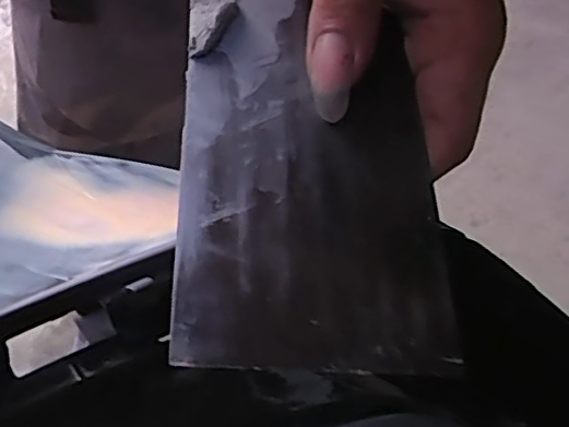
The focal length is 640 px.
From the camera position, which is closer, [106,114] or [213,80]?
[213,80]

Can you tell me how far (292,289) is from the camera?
17.2cm

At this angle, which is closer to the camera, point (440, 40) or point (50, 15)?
point (440, 40)

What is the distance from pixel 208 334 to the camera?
161 millimetres

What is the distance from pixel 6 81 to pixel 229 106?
58.55 inches

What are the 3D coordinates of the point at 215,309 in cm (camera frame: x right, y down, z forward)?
(-1.7, 2.4, 16.4)

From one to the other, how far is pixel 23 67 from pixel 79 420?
413 mm

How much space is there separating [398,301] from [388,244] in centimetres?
1.6

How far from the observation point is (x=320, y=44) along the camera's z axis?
0.644 feet

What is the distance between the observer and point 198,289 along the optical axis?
16.5 centimetres

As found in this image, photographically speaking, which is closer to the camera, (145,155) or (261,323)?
(261,323)

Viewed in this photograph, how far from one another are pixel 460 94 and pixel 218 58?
0.248 ft

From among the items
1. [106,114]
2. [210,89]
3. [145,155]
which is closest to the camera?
[210,89]

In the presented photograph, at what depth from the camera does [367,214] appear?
185mm

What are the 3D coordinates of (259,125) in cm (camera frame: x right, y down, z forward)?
(-0.8, -2.6, 19.0)

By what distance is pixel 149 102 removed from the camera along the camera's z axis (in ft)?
1.684

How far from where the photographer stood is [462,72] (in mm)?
199

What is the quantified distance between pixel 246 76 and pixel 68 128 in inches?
14.20

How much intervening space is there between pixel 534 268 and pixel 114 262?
1049 millimetres

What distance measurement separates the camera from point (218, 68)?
0.642 feet

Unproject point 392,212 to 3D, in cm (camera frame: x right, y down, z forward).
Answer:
(3.1, -0.1, 18.7)

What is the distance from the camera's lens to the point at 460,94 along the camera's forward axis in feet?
0.657

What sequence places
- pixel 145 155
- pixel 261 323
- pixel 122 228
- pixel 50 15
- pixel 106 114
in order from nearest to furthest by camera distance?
pixel 261 323
pixel 122 228
pixel 50 15
pixel 106 114
pixel 145 155
